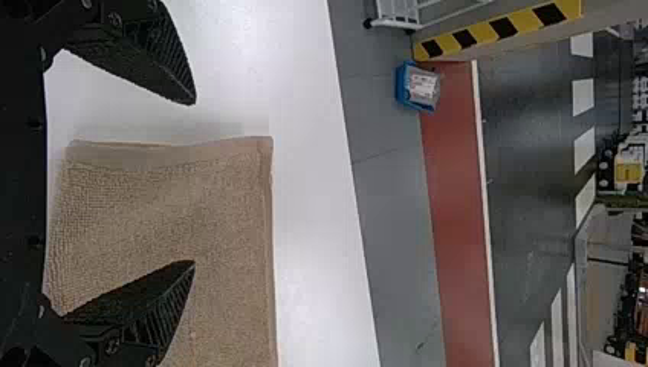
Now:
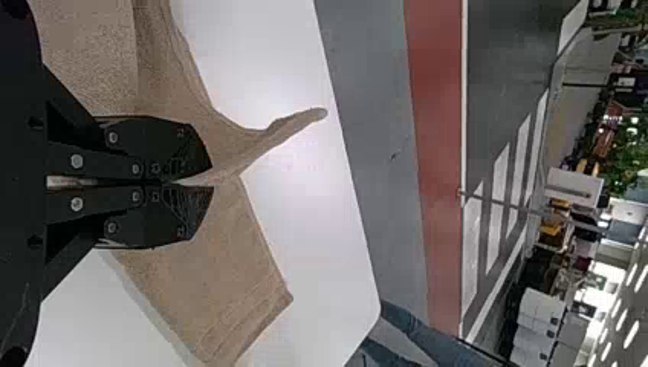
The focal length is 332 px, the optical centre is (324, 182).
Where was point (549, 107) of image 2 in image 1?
[578, 282]
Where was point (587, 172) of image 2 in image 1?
[640, 359]
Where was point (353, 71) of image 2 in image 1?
[381, 257]
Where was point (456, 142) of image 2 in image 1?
[486, 326]
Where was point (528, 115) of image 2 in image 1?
[558, 291]
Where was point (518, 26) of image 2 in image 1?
[536, 206]
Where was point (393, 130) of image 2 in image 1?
[419, 315]
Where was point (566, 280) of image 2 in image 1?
out of view
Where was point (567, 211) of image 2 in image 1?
out of view
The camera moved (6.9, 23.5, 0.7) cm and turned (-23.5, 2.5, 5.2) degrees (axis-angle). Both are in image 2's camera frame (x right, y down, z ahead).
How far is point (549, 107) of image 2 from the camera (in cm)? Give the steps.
Match in image 1: (578, 282)
Lens distortion: small
Corrected for the turn = (578, 282) rotated by (23.5, -2.5, -5.2) degrees = (552, 121)
Shift in y = 121 - 107 = 14 px
Pixels from centre = 121 - 182 = -61 px
Depth = (focal length * move down - pixels from centre * move ahead) / shift = (332 * 23.5 - (-61) * 0.7) / 14 = (7802 - (-42.7)) / 14 = 7844.7 / 14 = 560.3 cm
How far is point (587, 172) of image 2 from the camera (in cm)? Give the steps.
Match in image 1: (640, 359)
Lens distortion: small
Corrected for the turn = (640, 359) rotated by (23.5, -2.5, -5.2) degrees = (592, 182)
Shift in y = 182 - 172 = 10 px
Pixels from centre = 182 - 182 = 0 px
Depth = (focal length * move down - pixels from centre * move ahead) / shift = (332 * 23.5 - 0 * 0.7) / 10 = (7802 - 0) / 10 = 7802 / 10 = 780.2 cm
